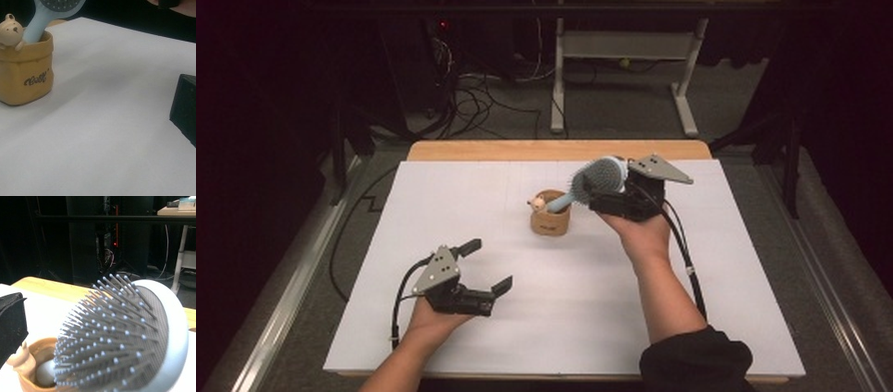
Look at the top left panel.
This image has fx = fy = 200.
<question>In terms of distance to the camera, which is greater: the surface at (89, 66) or the surface at (175, 61)?</question>
<answer>The surface at (175, 61)</answer>
<question>If I'm looking through this camera, how far away is the surface at (183, 69)?</question>
<answer>588 mm</answer>
<question>Given the surface at (174, 16) and the surface at (71, 61), return the one closer to the camera.</question>
<answer>The surface at (71, 61)</answer>
<question>Estimate how far from the lens the surface at (174, 67) is.</question>
<answer>589 mm</answer>
<question>Please verify whether the lens is less than 800 mm from the surface at (115, 73). True or false?</question>
<answer>True</answer>
<question>I'd like to know the distance between the surface at (183, 69) and the surface at (89, 66).</question>
<answer>258 mm</answer>
